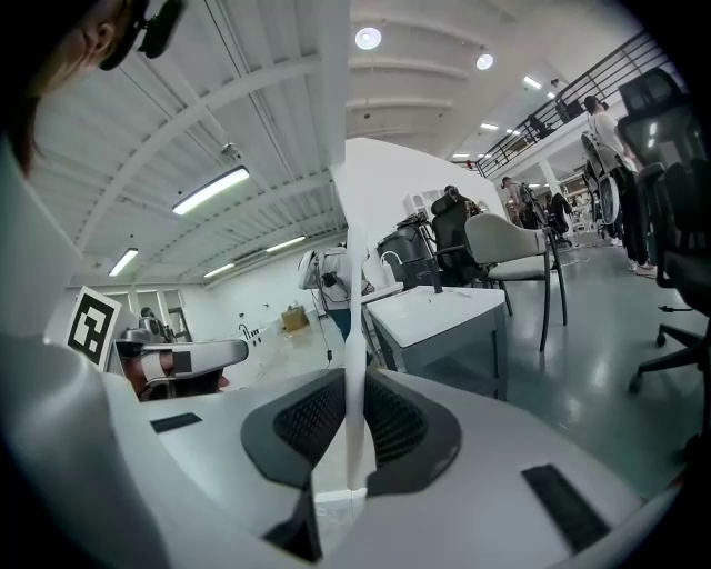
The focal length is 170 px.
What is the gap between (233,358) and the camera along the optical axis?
13.9cm

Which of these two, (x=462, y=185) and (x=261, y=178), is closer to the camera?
(x=261, y=178)

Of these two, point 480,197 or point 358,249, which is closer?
point 358,249

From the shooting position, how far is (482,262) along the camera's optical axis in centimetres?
85.7

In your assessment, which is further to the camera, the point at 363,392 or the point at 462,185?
the point at 462,185

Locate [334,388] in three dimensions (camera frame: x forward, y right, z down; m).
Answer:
(0.091, -0.013, 0.061)

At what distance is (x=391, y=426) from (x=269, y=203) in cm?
327.9

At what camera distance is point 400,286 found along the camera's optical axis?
148.4 cm

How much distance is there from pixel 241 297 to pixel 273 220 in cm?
315.8

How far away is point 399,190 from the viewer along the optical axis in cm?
291.3

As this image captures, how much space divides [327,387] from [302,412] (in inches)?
0.85

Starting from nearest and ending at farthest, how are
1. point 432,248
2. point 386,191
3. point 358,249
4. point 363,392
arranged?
point 363,392 → point 358,249 → point 432,248 → point 386,191

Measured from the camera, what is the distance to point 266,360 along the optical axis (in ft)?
8.93

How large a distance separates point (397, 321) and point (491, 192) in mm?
4823

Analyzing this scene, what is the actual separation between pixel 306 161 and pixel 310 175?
36.4 centimetres

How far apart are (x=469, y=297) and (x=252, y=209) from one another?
3265mm

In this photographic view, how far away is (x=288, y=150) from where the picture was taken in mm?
1776

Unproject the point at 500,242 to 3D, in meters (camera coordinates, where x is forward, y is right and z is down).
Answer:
(0.683, 0.724, -0.219)

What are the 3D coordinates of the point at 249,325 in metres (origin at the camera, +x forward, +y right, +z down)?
(5.109, -3.671, 1.331)

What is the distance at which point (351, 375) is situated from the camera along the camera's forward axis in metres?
0.09

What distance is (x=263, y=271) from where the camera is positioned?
5.14 m

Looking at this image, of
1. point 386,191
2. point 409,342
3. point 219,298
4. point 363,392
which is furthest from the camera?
point 219,298

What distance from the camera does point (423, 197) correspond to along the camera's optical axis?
289.3cm
